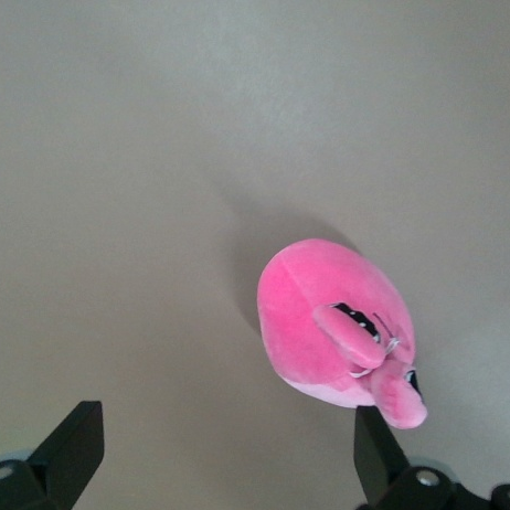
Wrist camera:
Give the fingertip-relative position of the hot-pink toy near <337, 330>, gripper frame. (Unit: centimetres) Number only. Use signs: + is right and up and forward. [+7.2, +0.1, +16.3]
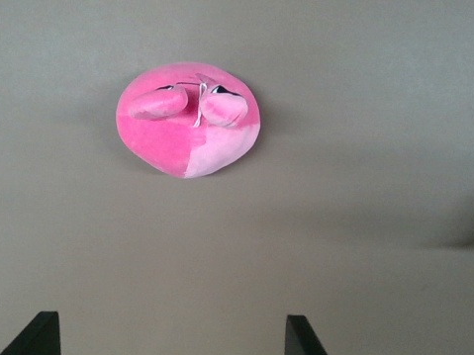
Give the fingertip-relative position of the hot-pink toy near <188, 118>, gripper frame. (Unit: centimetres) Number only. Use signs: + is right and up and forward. [+0.1, +12.2, +26.5]
